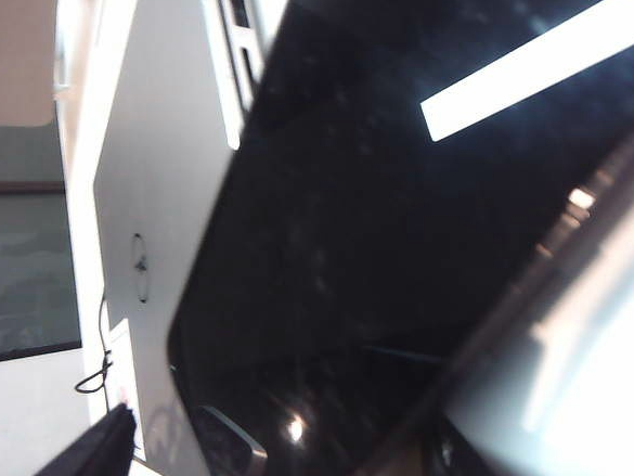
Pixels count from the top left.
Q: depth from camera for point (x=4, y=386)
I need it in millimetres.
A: Estimated at 2015 millimetres.
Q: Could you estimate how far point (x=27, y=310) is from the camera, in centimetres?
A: I'd say 255.8 centimetres.
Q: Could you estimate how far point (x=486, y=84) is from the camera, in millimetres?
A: About 74 millimetres.
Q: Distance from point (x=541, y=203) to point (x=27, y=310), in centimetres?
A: 293.3 centimetres
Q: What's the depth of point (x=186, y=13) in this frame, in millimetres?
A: About 173 millimetres from the camera.
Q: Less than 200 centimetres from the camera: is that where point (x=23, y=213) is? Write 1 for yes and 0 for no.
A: 0
